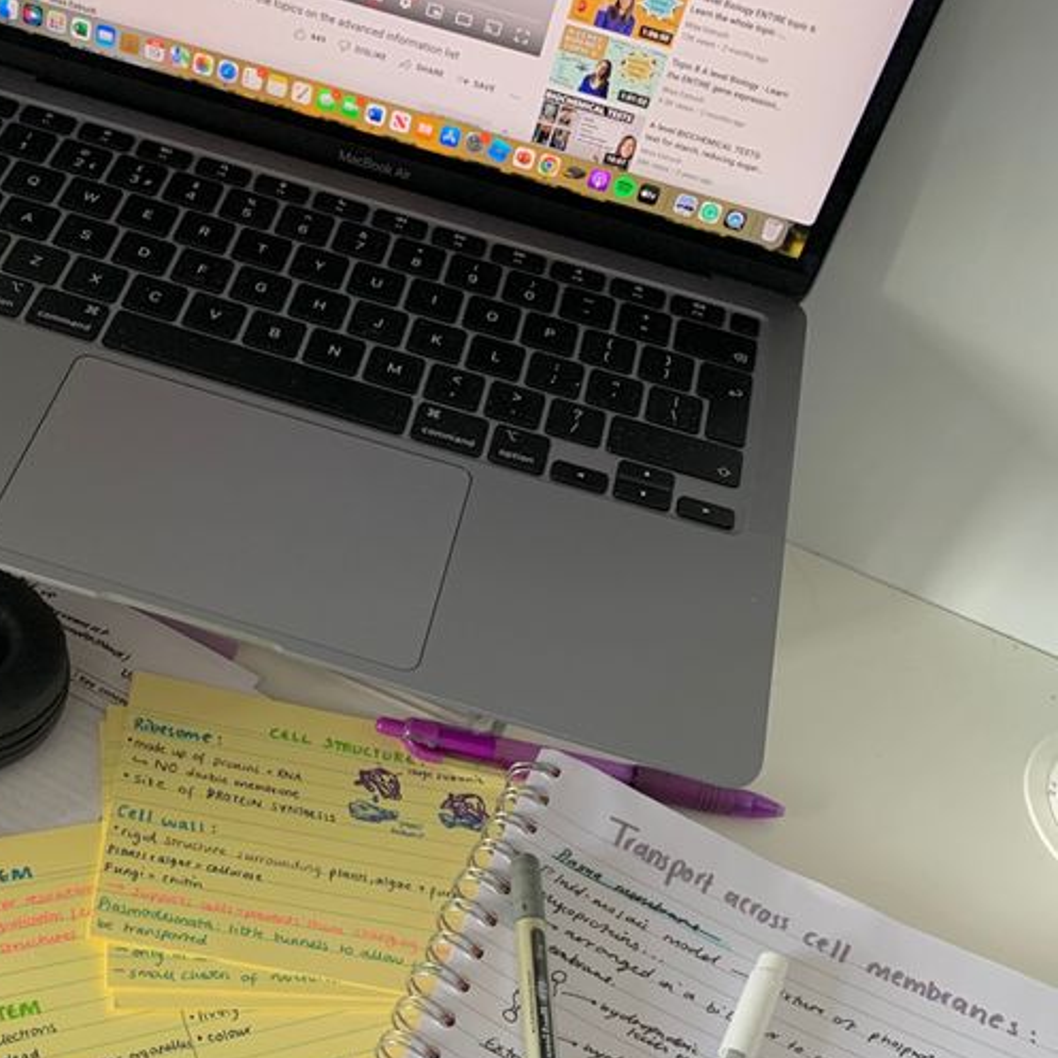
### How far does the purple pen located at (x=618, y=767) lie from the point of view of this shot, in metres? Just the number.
0.747

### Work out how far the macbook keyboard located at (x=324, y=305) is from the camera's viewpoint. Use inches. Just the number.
30.4

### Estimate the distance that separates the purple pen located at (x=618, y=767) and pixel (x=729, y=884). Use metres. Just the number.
0.052

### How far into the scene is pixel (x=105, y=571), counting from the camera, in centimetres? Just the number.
70.1

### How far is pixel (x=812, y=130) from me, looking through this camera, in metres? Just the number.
0.748

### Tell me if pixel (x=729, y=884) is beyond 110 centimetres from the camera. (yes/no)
No.

